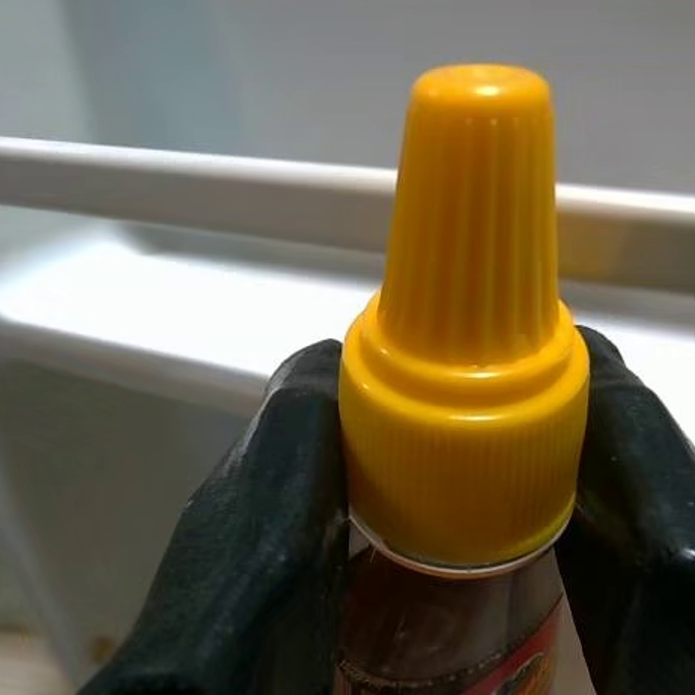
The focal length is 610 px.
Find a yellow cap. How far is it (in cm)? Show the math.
Pixel: (462, 394)
Endpoints: (463, 66), (463, 569)
Span in the image = 569 - 66 = 503 px
True span ~ 5.3 cm
Depth = focal length * true span / span in the image = 610 * 5.3 / 503 = 6.4 cm
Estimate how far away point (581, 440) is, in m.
0.07
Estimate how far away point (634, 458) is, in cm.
6.3
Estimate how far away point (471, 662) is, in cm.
7.6
